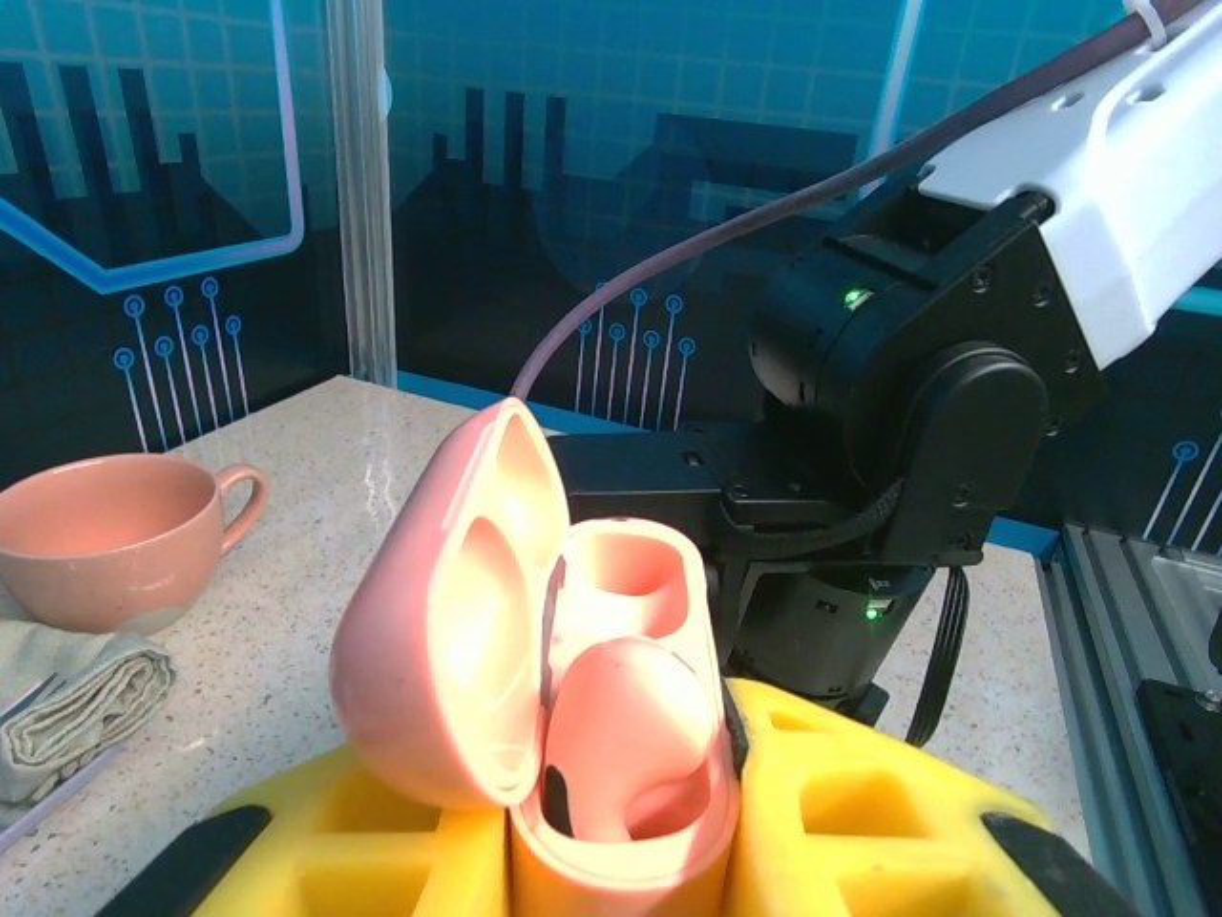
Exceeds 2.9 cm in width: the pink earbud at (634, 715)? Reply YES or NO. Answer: NO
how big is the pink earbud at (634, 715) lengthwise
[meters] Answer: around 0.018 m
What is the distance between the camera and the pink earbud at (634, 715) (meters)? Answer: About 0.065 m.
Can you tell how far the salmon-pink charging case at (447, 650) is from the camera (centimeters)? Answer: 5.7 cm, roughly.
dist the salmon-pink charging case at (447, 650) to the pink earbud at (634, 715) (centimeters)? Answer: I get 1.9 cm.
